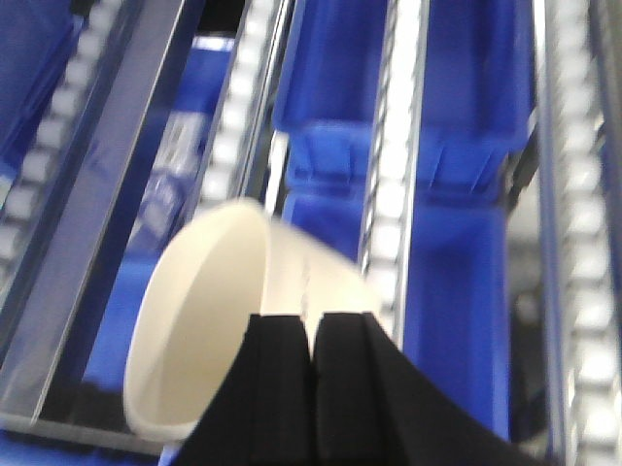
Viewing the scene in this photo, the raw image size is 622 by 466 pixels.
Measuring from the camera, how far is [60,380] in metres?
0.34

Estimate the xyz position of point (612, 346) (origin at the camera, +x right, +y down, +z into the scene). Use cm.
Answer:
(20.5, 8.8, 32.8)

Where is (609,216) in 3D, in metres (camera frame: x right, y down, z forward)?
(0.233, 0.000, 0.377)

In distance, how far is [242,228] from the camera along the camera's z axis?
0.32m

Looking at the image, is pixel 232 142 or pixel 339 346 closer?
pixel 339 346

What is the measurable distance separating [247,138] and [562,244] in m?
0.27

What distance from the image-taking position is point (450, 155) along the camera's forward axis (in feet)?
2.43

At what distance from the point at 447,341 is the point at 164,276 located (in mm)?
585

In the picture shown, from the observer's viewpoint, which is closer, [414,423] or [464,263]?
[414,423]

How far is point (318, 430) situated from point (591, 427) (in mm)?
309

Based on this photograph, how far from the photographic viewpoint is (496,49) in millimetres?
822

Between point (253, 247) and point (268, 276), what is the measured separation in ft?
0.31

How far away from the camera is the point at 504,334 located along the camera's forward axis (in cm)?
68.3

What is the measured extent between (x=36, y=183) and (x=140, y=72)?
5.20 inches

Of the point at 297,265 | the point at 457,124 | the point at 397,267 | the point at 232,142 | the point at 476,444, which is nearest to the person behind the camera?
the point at 476,444

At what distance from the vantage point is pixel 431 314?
0.83 meters

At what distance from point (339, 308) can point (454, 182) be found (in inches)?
22.79

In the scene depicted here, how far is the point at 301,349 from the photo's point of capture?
0.322 feet

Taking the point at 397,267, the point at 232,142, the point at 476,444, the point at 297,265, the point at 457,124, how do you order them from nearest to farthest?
1. the point at 476,444
2. the point at 297,265
3. the point at 397,267
4. the point at 232,142
5. the point at 457,124

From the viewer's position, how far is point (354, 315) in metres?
0.11

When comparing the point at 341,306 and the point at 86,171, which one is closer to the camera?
the point at 341,306

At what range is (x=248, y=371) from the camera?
0.292 ft

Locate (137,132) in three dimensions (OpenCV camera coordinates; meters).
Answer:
(-0.148, -0.073, 0.414)
